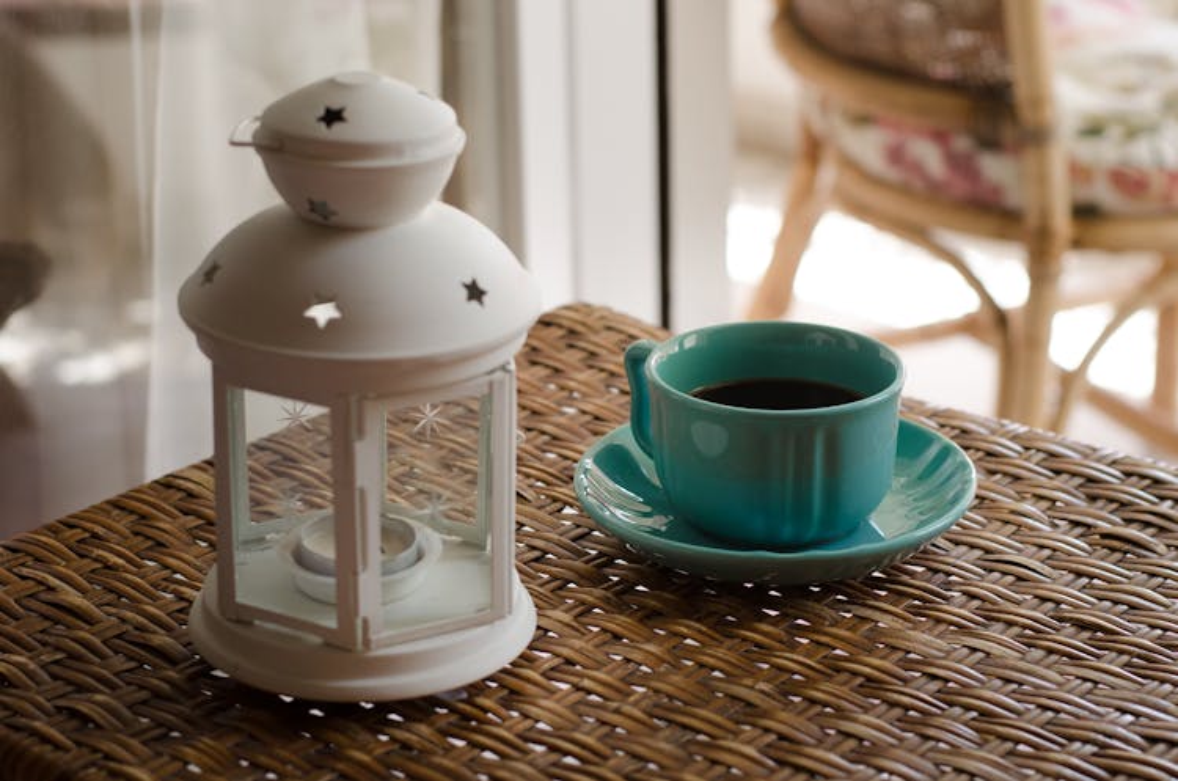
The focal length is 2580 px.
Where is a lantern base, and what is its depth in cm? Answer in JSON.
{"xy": [358, 668], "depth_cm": 85.1}
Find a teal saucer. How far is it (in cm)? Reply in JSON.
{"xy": [844, 558], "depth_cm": 90.7}
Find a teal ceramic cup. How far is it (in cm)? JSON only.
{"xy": [760, 442], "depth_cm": 89.9}
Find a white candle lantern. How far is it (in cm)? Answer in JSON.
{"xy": [363, 409], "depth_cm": 82.1}
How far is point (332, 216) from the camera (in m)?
0.824
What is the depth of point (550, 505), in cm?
99.2
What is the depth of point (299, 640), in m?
0.858
